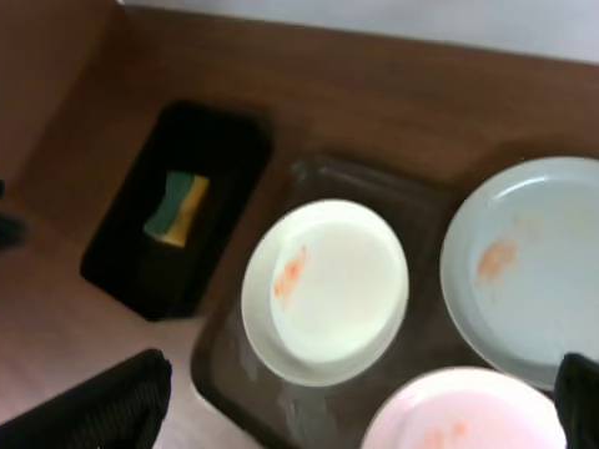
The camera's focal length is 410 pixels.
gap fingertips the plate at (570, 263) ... 311 millimetres.
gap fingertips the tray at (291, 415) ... 351 millimetres.
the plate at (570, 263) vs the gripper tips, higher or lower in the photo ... Higher.
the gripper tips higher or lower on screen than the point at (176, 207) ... Lower.
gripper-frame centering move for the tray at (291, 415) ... Left 70 millimetres / down 270 millimetres.
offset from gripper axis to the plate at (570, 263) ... Right 180 millimetres / down 105 millimetres.
